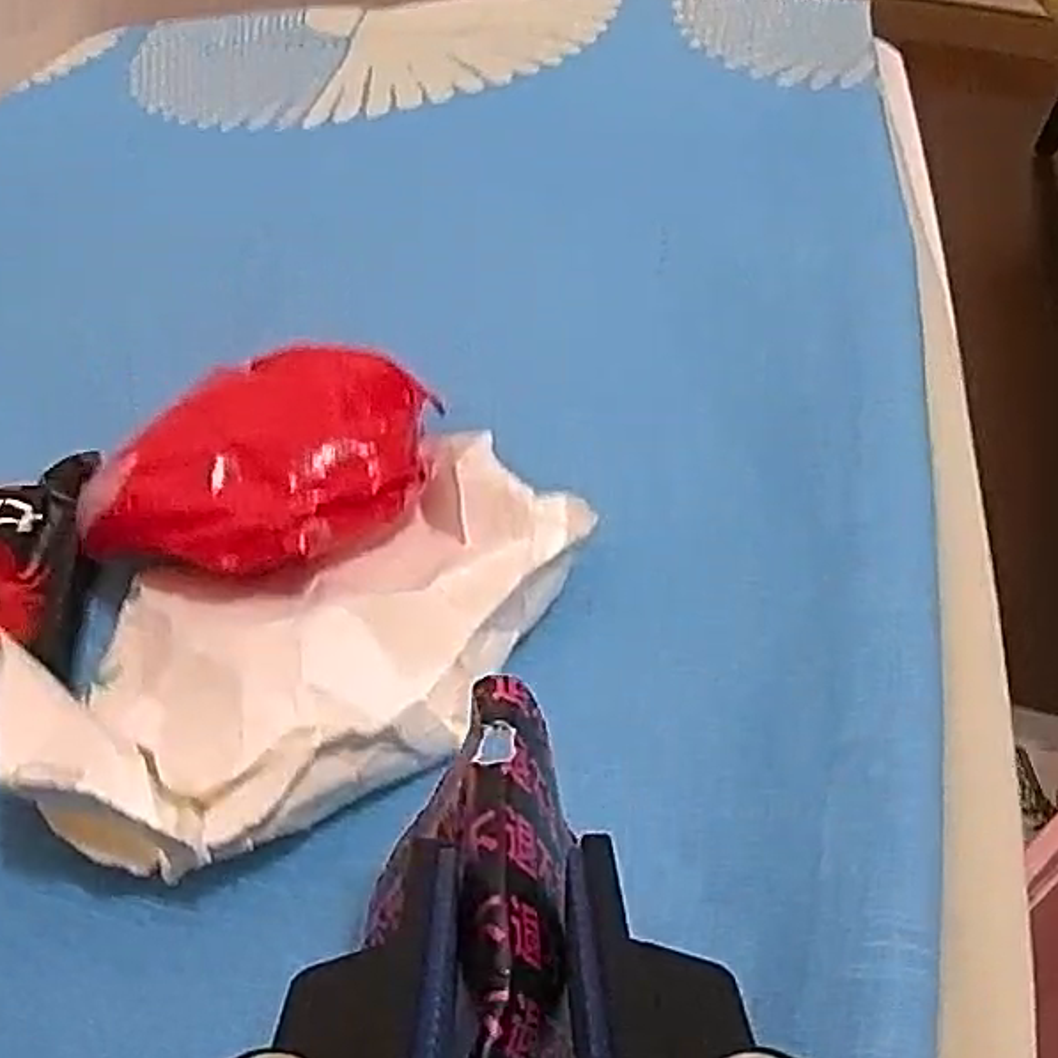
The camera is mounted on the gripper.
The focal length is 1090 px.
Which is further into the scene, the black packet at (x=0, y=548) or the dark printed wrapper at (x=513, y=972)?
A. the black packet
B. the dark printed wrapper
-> A.
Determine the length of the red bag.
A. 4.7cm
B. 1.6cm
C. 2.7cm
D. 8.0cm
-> D.
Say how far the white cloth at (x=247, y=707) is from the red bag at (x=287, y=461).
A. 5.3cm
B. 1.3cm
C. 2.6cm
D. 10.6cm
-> A.
